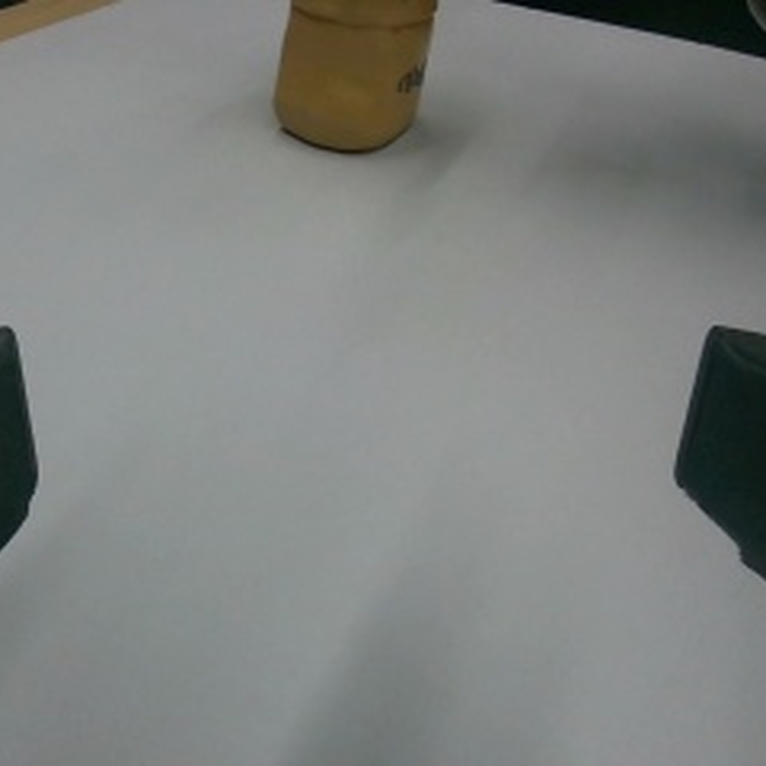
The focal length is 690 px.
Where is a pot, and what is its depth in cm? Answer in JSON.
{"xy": [352, 75], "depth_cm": 31.7}
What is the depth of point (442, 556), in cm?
18.3
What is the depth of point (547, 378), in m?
0.236
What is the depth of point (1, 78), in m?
0.393
